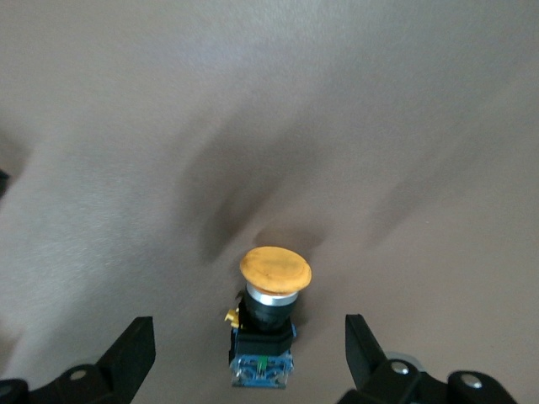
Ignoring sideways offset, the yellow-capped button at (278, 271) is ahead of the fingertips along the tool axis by 8 mm.
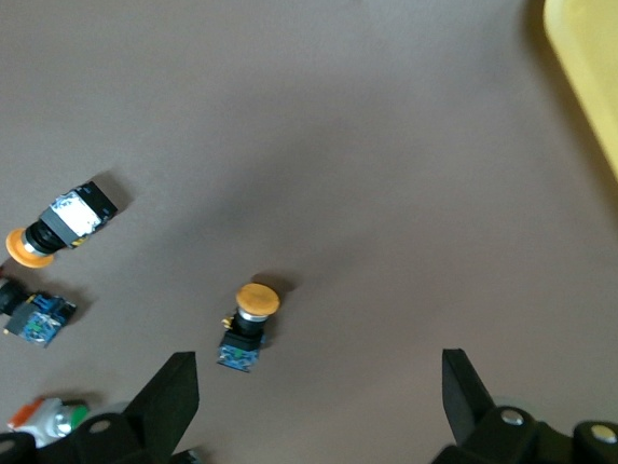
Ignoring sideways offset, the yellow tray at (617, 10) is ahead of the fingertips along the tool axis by 168 mm.
